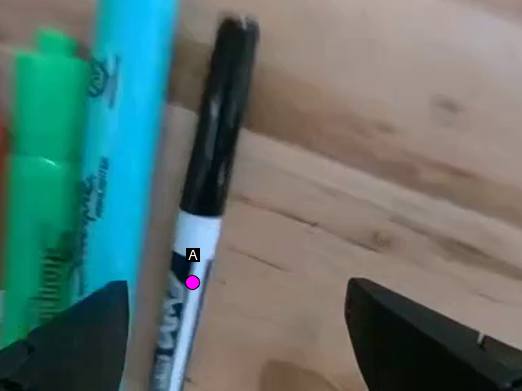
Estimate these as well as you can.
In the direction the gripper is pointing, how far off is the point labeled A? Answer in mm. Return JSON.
{"answer_mm": 8}
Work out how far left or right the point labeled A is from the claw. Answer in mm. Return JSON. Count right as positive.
{"right_mm": -13}
